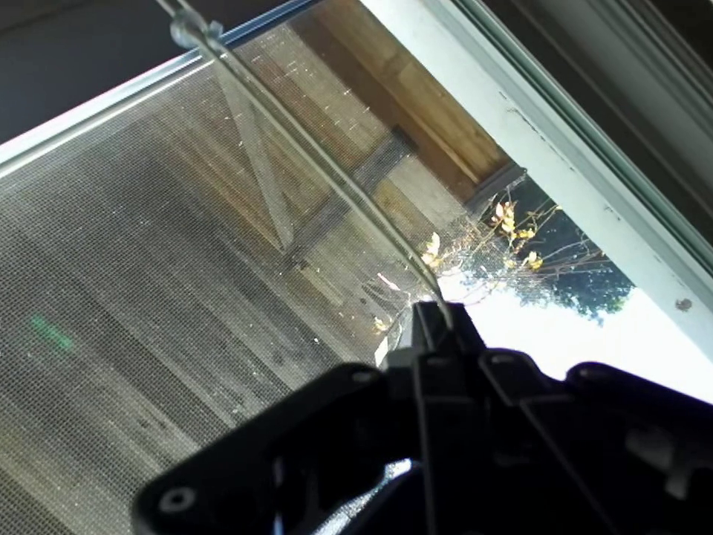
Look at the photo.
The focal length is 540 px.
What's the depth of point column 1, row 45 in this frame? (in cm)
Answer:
It's 21.2 centimetres away.
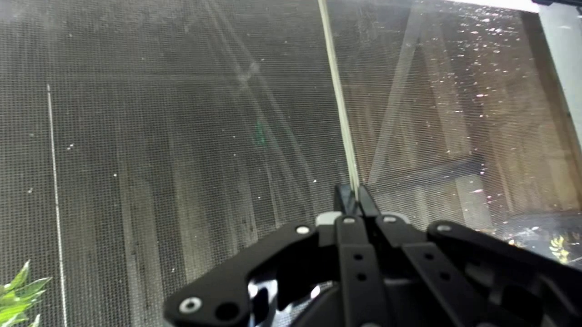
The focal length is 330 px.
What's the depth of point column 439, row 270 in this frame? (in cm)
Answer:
It's 9.2 centimetres away.
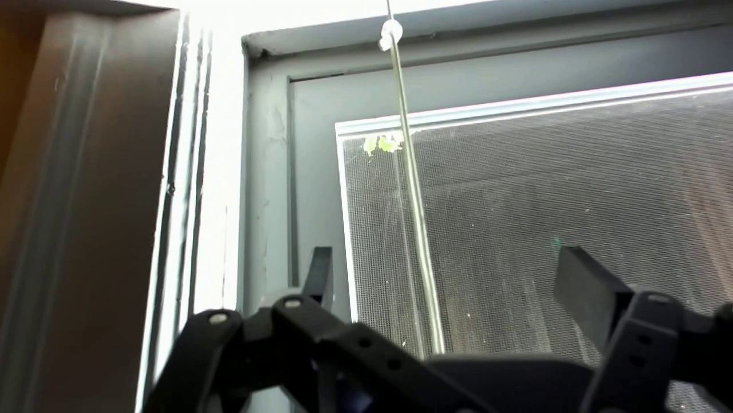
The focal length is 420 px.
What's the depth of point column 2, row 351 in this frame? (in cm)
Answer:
It's 18.5 centimetres away.
